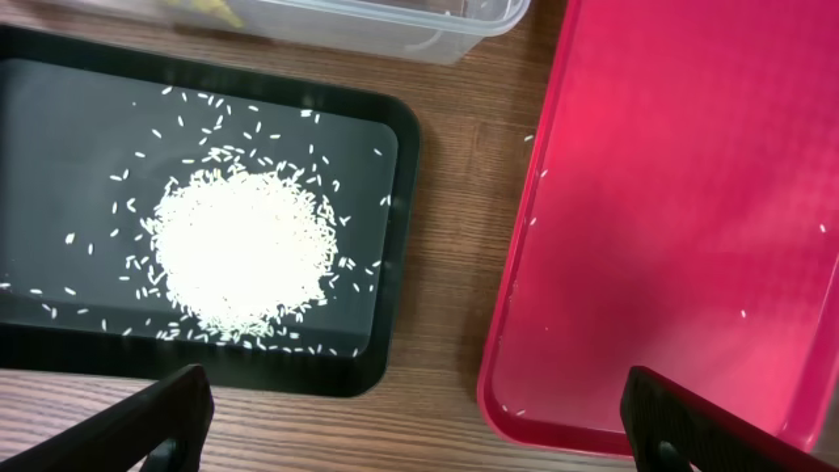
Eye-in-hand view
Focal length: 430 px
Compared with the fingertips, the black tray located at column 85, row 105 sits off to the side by 206 millimeters left.
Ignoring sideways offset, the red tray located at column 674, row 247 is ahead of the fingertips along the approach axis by 220 millimeters.
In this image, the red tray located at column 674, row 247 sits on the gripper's right.
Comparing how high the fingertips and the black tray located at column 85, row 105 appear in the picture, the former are lower.
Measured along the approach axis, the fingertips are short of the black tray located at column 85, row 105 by 198 millimeters.
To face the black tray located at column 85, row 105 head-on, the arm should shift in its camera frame up.
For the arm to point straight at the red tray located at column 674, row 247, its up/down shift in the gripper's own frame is 78 millimeters down.
